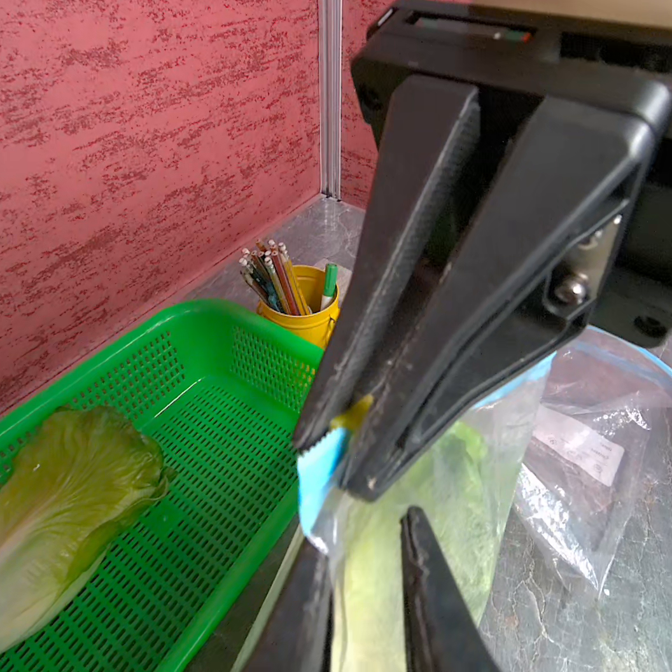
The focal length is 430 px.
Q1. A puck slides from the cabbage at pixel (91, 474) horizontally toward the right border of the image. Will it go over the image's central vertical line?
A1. yes

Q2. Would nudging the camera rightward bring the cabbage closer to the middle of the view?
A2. no

